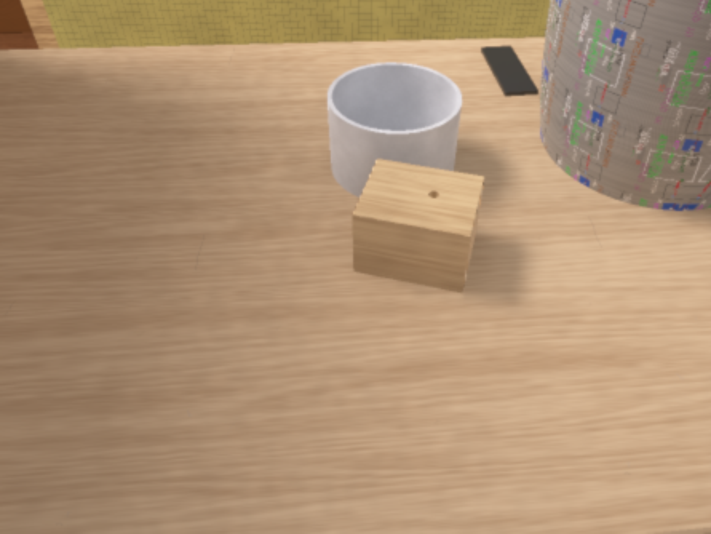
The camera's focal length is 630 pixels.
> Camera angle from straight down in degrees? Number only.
44
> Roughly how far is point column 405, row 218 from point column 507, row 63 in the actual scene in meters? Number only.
0.322
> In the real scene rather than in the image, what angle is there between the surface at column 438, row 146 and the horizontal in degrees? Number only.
89
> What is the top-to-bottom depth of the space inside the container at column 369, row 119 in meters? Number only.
0.062
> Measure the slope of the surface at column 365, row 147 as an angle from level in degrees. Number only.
90
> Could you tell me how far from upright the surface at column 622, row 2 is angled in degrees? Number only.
0
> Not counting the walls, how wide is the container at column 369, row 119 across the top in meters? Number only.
0.096
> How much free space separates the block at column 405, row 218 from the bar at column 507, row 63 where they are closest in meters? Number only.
0.200
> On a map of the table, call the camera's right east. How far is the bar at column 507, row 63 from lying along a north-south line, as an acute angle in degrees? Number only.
6
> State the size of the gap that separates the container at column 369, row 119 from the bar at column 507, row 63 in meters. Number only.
0.106
